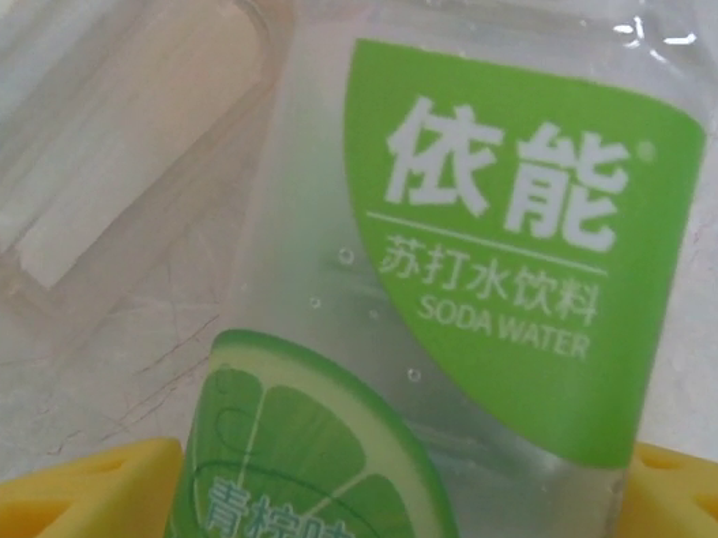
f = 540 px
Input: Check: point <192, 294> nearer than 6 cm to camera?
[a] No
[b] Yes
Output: a
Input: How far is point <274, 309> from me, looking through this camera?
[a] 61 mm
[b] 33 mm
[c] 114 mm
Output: a
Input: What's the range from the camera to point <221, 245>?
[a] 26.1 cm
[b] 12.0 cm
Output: b
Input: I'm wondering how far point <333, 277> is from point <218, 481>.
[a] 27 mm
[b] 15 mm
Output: a
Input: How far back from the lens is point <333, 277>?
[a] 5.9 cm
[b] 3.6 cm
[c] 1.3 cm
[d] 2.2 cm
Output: a
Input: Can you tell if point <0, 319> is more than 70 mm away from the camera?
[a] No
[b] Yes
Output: b
